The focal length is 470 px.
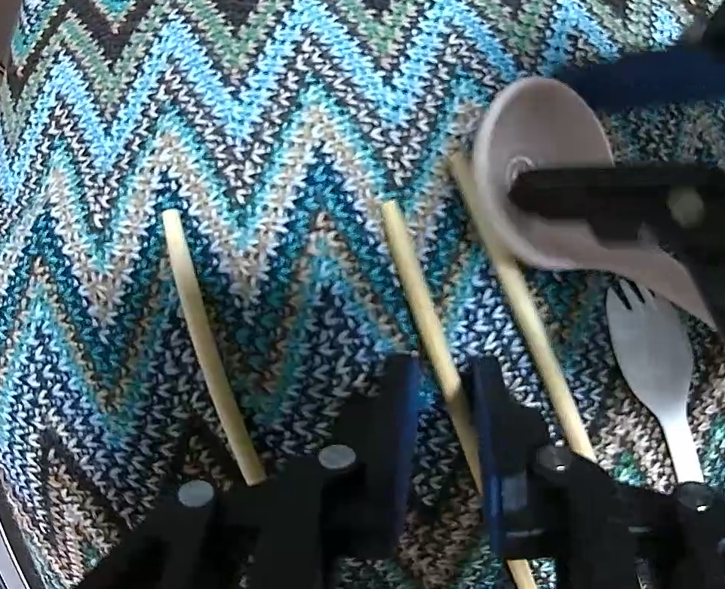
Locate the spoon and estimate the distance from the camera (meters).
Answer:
(552, 244), 0.111 meters

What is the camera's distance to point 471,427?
12.3 centimetres

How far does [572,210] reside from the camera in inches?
3.85

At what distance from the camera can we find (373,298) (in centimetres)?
12.3

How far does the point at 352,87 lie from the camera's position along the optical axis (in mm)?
125

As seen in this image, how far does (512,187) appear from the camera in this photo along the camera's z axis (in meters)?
0.108

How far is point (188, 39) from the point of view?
4.89 inches

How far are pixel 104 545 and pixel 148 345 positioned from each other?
2.57 inches

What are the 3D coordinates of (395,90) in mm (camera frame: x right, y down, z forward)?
(8, -58, 124)

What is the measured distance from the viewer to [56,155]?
4.83 inches

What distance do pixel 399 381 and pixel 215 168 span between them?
0.248ft

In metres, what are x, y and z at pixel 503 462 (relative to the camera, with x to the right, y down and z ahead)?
(0.026, 0.033, 0.083)

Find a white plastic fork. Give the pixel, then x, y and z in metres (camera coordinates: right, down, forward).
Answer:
(654, 357), at (0.089, 0.022, 0.123)

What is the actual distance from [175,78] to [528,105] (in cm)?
10.6

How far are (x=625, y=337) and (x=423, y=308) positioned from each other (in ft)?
0.207

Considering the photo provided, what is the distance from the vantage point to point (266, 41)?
0.124 meters

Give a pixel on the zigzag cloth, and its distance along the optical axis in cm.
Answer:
(265, 41), 12.4 cm
